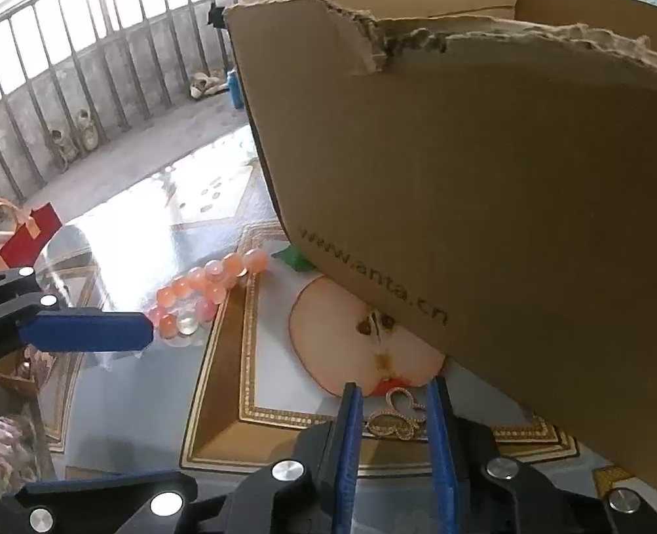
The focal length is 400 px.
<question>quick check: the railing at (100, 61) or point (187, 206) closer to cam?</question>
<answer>point (187, 206)</answer>
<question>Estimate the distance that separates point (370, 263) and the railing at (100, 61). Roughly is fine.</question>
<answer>about 95 inches</answer>
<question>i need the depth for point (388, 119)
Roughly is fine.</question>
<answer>about 4 inches</answer>
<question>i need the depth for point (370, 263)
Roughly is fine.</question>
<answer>about 6 inches</answer>
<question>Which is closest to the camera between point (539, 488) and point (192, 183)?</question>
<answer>point (539, 488)</answer>
